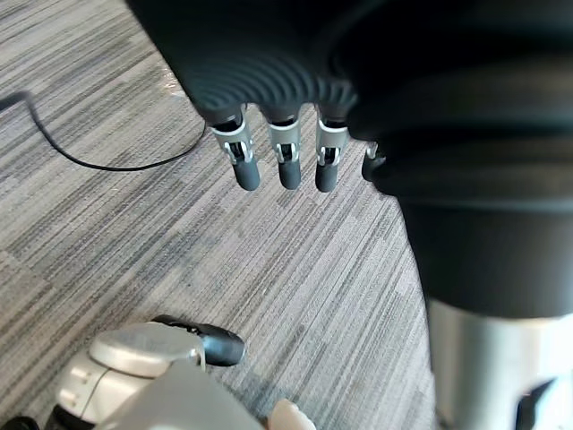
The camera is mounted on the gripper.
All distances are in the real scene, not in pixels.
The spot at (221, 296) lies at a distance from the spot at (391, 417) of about 47.1 cm.
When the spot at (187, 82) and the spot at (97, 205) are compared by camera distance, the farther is the spot at (97, 205).
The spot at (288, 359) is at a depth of 59.5 cm.
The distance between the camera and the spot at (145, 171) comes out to 65.0 cm.
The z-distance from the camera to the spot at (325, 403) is 58.6 cm.
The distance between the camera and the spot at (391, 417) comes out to 61.3 cm.
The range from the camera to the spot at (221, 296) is 59.9 cm.
